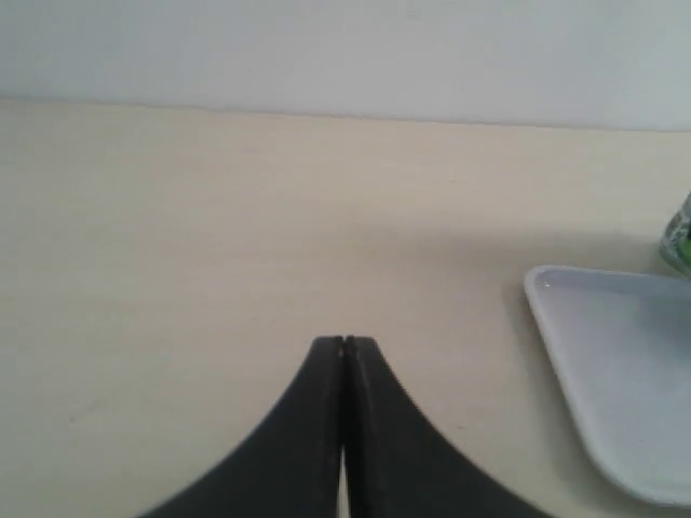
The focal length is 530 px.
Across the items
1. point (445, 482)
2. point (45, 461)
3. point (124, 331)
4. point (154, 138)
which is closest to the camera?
point (445, 482)

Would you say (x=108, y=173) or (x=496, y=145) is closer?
(x=108, y=173)

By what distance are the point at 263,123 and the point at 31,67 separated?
0.902 feet

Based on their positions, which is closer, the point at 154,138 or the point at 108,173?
the point at 108,173

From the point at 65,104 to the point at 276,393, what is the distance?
47.4 centimetres

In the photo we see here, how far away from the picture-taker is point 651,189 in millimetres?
584

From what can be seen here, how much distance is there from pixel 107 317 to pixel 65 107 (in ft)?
1.184

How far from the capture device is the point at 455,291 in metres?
0.413

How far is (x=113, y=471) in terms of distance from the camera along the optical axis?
27.5 centimetres

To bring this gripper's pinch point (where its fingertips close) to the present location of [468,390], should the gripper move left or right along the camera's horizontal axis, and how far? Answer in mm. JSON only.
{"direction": "right", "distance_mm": 77}

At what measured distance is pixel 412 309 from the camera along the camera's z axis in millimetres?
393

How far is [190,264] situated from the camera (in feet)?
1.346

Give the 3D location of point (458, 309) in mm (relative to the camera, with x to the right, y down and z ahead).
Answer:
(86, 55, 398)

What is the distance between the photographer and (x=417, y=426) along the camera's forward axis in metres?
0.081

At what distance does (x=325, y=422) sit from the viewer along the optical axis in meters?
0.081

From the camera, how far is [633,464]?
0.997 feet

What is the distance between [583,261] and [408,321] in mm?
184

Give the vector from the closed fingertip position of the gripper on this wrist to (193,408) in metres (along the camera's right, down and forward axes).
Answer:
(-0.088, 0.068, 0.189)

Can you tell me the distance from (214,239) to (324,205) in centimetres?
11.0

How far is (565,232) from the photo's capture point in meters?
0.497

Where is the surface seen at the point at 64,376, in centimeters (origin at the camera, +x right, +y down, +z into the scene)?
(-16.5, 8.4, 31.8)

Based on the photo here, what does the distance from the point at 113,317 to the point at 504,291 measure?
287mm

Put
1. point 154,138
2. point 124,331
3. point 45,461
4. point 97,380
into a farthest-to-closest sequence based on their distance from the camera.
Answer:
point 154,138
point 124,331
point 97,380
point 45,461

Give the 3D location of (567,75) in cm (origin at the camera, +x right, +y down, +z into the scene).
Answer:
(27.5, -19.6, 65.7)

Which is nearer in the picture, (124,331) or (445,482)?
(445,482)

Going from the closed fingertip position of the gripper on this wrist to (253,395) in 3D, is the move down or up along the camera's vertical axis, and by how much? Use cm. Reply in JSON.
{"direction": "down", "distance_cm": 6.4}

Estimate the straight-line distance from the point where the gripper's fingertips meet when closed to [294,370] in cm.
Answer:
22.7
